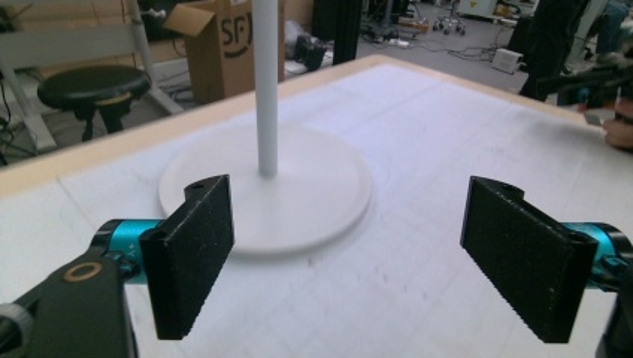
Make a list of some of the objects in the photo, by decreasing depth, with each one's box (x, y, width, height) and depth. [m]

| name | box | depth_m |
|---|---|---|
| brown cardboard box | [164, 0, 121, 103] | 1.593 |
| black round stool | [37, 66, 114, 76] | 0.969 |
| white round base stand | [160, 127, 212, 128] | 0.312 |

